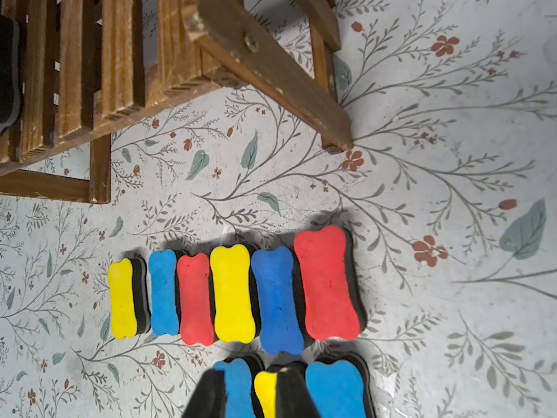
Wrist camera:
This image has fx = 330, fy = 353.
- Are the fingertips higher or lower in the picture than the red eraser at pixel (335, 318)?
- lower
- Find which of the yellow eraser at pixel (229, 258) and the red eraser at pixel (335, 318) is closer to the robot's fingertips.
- the red eraser
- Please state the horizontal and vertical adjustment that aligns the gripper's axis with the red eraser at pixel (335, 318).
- 0.054 meters to the right and 0.080 meters down
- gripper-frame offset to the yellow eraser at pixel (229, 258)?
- 0.021 meters to the left, 0.077 meters down and 0.161 meters forward
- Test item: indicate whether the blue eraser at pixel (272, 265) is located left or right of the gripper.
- right
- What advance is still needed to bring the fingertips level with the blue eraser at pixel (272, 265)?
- 0.140 meters
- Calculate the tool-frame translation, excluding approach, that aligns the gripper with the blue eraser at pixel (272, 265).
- 0.014 meters to the right and 0.067 meters down
